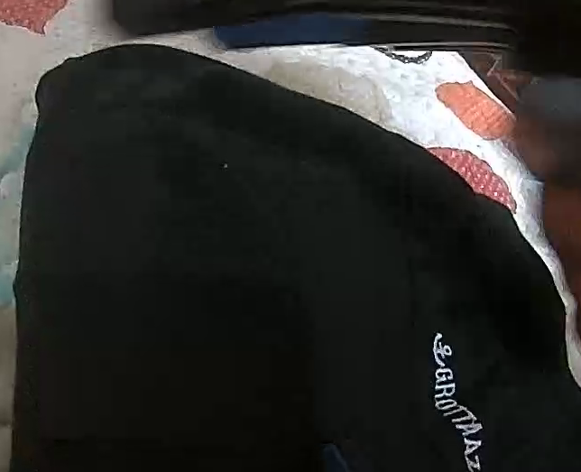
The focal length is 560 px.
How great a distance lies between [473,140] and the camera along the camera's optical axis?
0.384 metres

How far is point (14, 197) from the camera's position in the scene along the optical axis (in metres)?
0.178

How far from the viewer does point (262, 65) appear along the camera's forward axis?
1.055ft

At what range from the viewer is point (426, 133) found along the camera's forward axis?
13.94 inches

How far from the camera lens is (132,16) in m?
0.129

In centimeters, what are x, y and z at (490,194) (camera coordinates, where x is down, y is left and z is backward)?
(-2.9, -13.2, -34.7)

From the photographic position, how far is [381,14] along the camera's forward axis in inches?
3.82

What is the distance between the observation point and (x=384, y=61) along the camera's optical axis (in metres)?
0.416

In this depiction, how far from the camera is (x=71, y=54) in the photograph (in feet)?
0.837

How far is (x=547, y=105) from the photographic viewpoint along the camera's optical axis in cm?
12.2
